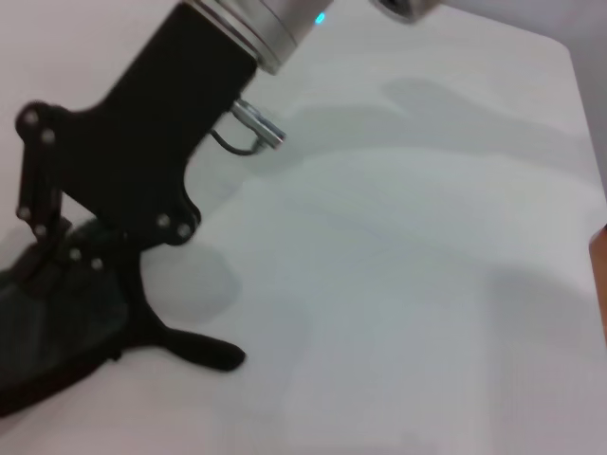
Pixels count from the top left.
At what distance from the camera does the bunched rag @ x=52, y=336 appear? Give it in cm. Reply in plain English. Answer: The bunched rag @ x=52, y=336 is at a depth of 26.4 centimeters.
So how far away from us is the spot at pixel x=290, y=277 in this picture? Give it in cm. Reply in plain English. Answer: From the lens, the spot at pixel x=290, y=277 is about 35.5 centimeters away.
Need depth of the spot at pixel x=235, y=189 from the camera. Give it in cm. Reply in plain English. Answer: The range from the camera to the spot at pixel x=235, y=189 is 40.6 centimeters.
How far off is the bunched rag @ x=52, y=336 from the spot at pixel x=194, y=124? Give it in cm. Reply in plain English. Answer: A straight line from the spot at pixel x=194, y=124 to the bunched rag @ x=52, y=336 would be 11.7 centimeters long.
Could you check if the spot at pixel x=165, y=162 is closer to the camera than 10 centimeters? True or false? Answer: False
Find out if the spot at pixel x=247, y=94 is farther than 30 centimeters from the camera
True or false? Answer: True
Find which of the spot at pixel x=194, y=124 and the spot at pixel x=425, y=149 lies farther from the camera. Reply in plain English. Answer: Checking the spot at pixel x=194, y=124 against the spot at pixel x=425, y=149, the farther from the camera turns out to be the spot at pixel x=425, y=149.
